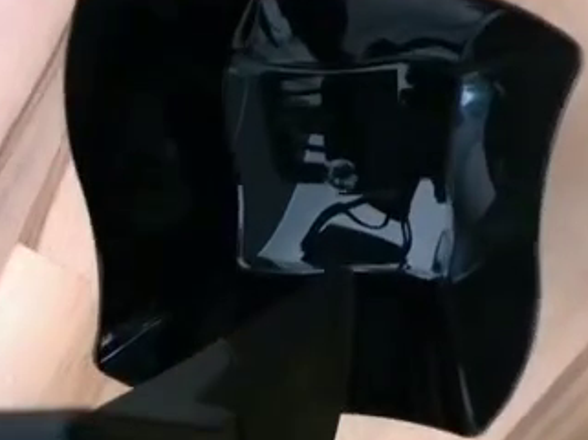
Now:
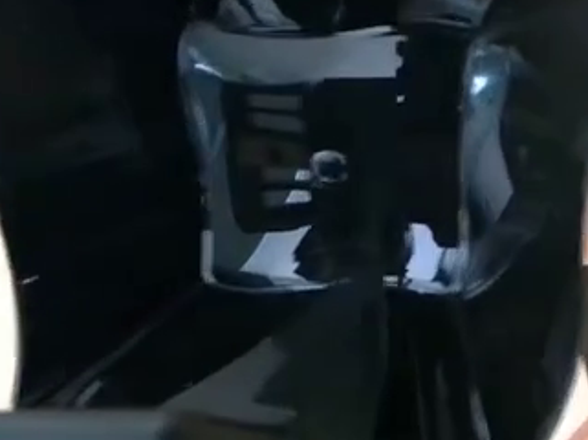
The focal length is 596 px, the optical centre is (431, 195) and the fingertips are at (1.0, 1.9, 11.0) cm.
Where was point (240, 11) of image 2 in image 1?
[272, 49]
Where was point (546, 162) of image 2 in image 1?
[519, 173]
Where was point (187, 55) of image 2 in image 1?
[230, 82]
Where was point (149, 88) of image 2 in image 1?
[202, 107]
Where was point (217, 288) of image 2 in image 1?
[243, 269]
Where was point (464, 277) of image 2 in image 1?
[451, 264]
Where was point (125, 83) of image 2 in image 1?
[185, 102]
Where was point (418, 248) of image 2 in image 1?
[415, 240]
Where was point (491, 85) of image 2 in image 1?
[477, 100]
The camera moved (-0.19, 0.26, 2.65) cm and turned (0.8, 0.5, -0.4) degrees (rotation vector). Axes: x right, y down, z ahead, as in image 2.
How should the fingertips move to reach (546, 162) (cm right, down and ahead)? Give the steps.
Same point in image 1: (519, 173)
Lens distortion: small
With the camera's turn undone = (519, 173) rotated by (-0.8, -0.5, 0.4) degrees = (514, 182)
Parallax in x = 514 - 546 = -32 px
Pixels from centre = 514 - 431 = 83 px
Depth = (focal length * move right - pixels from centre * move ahead) / parallax = (596 * (-0.19) - 83 * 2.65) / (-32) = (-113.24 - 219.95) / (-32) = -333.19 / (-32) = 10.4 cm
Right of the camera = (x - centre x) * depth / focal length = (546 - 431) * 10.4 / 596 = 2.0 cm
Down from the camera = (y - centre y) * depth / focal length = (162 - 195) * 10.4 / 596 = -0.6 cm
From the fingertips = (right, down, depth) - fingertips = (2.0, -0.6, 10.4) - (1.0, 1.9, 11.0) = (1.0, -2.5, -0.6) cm
Would closing now pinch that exact spot? no
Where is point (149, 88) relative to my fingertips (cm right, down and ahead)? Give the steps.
Same point in image 1: (202, 107)
Lens distortion: small
With the camera's turn undone = (202, 107) rotated by (-0.8, -0.5, 0.4) degrees = (197, 114)
Parallax in x = 197 - 149 = 48 px
Pixels from centre = 197 - 431 = -234 px
Depth = (focal length * move right - pixels from centre * move ahead) / parallax = (596 * (-0.19) - (-234) * 2.65) / 48 = (-113.24 - (-620.1)) / 48 = 506.86 / 48 = 10.6 cm
Right of the camera = (x - centre x) * depth / focal length = (149 - 431) * 10.6 / 596 = -5.0 cm
Down from the camera = (y - centre y) * depth / focal length = (88 - 195) * 10.6 / 596 = -1.9 cm
From the fingertips = (right, down, depth) - fingertips = (-5.0, -1.9, 10.6) - (1.0, 1.9, 11.0) = (-6.0, -3.8, -0.4) cm
Would closing now pinch that exact spot? no
